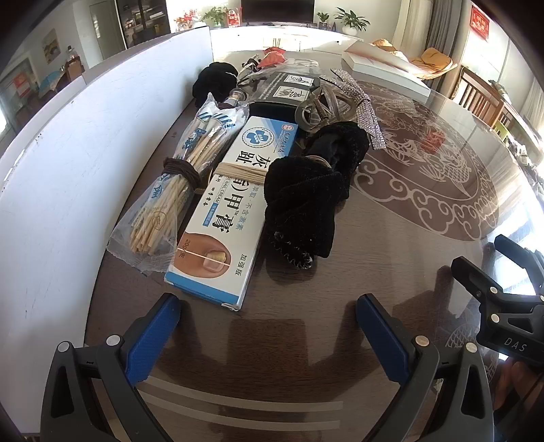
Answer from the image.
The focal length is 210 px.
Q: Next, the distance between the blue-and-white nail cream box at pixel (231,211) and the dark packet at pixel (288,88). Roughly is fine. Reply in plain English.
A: I get 6 in.
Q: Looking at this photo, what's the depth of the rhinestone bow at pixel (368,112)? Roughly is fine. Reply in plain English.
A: 5 in or so.
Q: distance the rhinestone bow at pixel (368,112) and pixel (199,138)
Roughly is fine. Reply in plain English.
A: Looks like 5 in.
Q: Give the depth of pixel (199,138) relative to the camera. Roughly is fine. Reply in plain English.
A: The depth is 5 in.
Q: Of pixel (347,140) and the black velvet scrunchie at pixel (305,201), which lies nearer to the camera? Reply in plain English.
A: The black velvet scrunchie at pixel (305,201) is closer to the camera.
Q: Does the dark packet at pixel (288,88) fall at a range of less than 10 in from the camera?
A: Yes.
